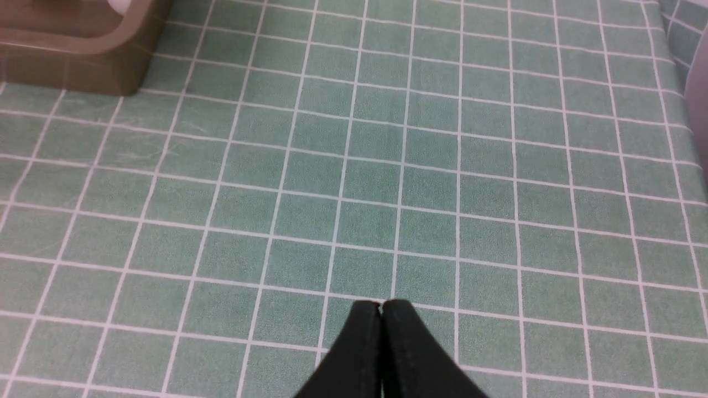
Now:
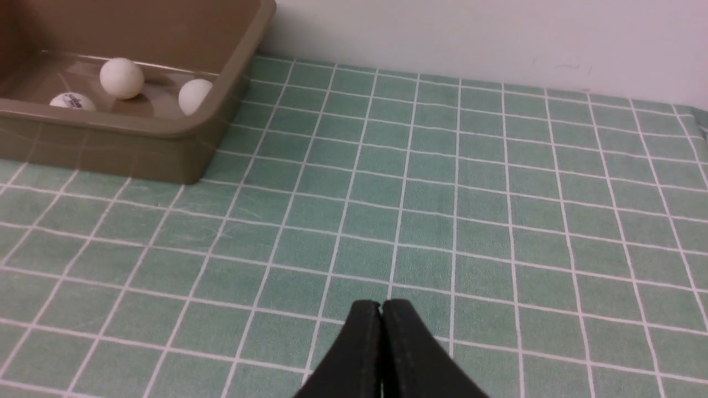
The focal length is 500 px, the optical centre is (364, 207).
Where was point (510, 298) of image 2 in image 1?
[452, 209]
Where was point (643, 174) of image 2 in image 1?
[598, 73]
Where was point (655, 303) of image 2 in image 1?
[586, 209]
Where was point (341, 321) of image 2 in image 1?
[291, 238]
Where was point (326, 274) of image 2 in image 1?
[276, 191]
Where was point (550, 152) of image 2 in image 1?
[507, 48]
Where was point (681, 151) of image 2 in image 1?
[639, 46]
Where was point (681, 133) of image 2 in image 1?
[642, 24]
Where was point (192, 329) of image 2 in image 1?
[147, 251]
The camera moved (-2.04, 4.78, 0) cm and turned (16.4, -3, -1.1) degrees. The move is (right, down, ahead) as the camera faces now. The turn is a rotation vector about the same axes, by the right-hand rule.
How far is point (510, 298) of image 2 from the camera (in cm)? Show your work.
Same point in image 1: (452, 209)
Lens distortion: small
Without the rotation = (452, 209) rotated by (-16.4, 3, 1.1) degrees = (483, 359)
Disparity in y = 359 - 298 = 61 px
Pixels from centre = 359 - 207 = 152 px
Depth = (focal length · move down - pixels from centre · move ahead) / disparity = (500 · 4.78 - 152 · 0) / 61 = (2390 - 0) / 61 = 2390 / 61 = 39.2 cm
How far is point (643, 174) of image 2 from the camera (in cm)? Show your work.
Same point in image 1: (598, 73)
Lens distortion: small
Without the rotation = (598, 73) rotated by (-16.4, 3, 1.1) degrees = (624, 222)
Disparity in y = 222 - 174 = 48 px
Pixels from centre = 222 - 207 = 15 px
Depth = (focal length · move down - pixels from centre · move ahead) / disparity = (500 · 4.78 - 15 · 0) / 48 = (2390 - 0) / 48 = 2390 / 48 = 49.8 cm
